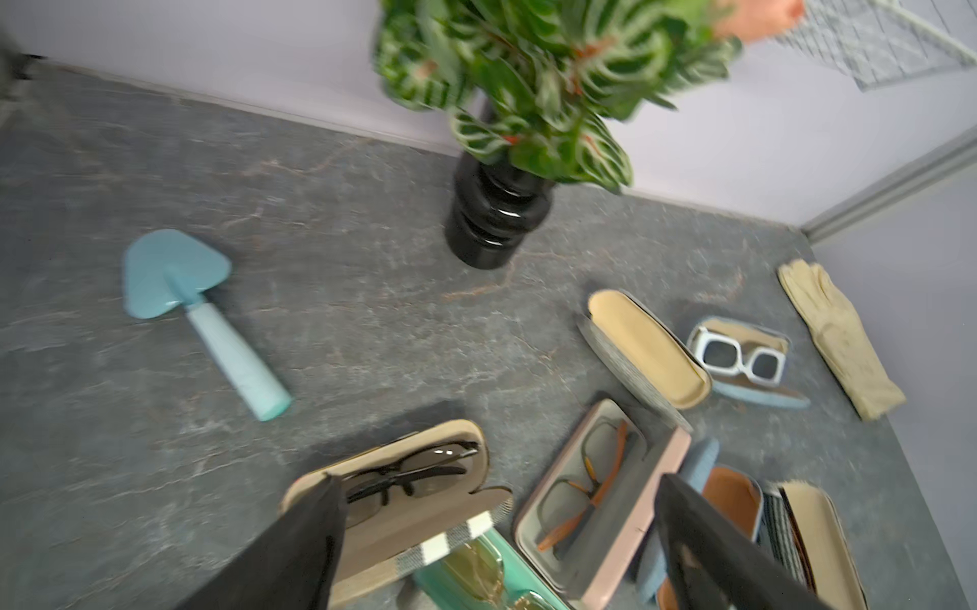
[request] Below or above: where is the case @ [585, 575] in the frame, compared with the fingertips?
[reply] below
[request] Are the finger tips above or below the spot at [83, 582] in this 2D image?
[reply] above
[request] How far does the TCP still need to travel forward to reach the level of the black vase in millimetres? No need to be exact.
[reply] 263
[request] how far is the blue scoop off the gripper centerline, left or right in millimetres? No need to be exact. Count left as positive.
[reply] 267
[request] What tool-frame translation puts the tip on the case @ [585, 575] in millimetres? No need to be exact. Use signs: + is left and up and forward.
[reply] -74, -214, 87
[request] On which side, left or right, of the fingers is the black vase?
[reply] right
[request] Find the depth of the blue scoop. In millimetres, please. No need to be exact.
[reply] 286
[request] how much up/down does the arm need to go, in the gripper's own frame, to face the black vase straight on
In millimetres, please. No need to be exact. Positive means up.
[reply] 22
